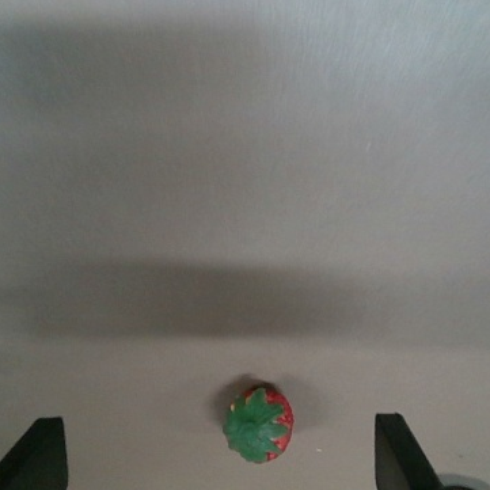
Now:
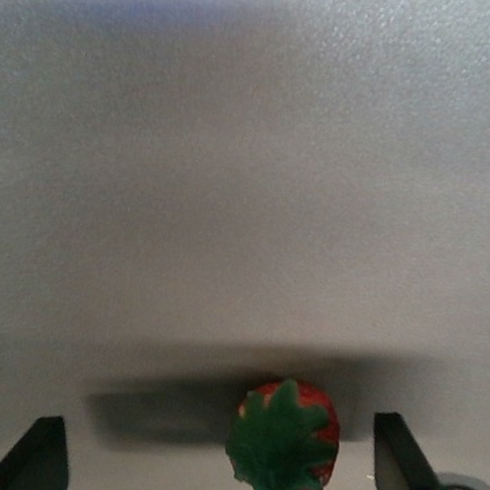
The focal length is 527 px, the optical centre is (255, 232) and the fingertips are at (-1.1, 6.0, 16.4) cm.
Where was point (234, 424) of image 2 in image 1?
[228, 414]
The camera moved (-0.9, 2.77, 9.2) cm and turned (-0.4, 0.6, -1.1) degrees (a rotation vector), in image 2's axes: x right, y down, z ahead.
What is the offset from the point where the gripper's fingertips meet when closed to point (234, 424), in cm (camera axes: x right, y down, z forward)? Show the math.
Same point in image 1: (228, 414)
Lens distortion: small, but there's too little parallax to triangulate reliably
Estimated depth ≈ 14.3 cm
Right of the camera = (x - centre x) × depth / focal length = (234 - 255) × 14.3 / 527 = -0.6 cm
Down from the camera = (y - centre y) × depth / focal length = (424 - 232) × 14.3 / 527 = 5.2 cm
From the fingertips = (right, down, depth) - fingertips = (-0.6, 5.2, 14.3) - (-1.1, 6.0, 16.4) = (0.5, -0.8, -2.1) cm
Is that point where the fingertips would close? yes
